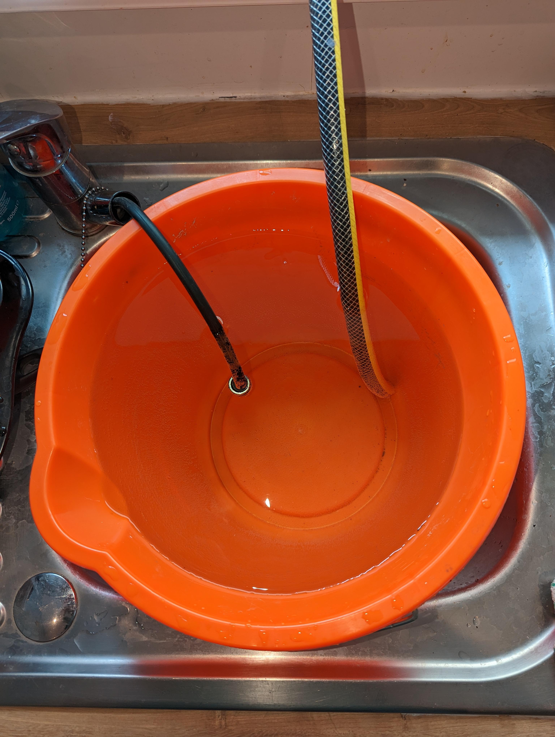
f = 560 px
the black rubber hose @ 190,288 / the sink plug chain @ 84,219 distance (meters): 0.185
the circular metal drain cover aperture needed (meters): 0.059
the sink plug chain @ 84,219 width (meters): 0.004
